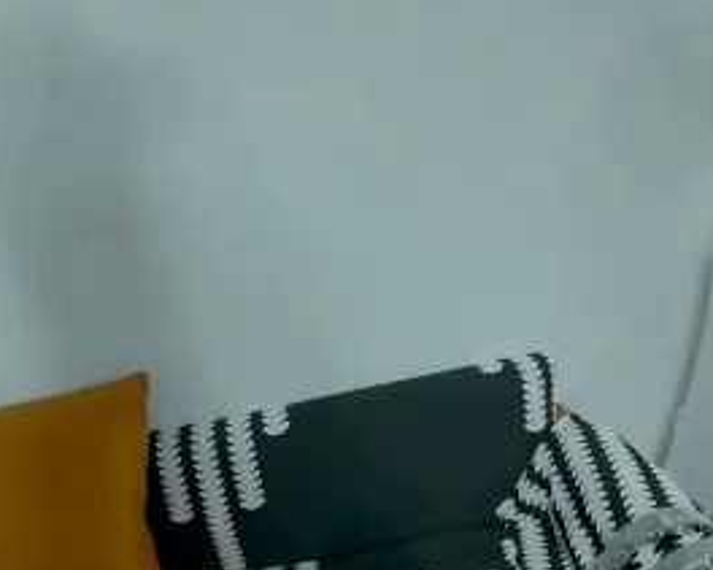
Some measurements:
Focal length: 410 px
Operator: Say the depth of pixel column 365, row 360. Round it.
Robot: 72 cm
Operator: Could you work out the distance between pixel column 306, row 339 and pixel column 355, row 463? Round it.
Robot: 24 cm
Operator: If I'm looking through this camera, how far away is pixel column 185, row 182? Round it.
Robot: 59 cm
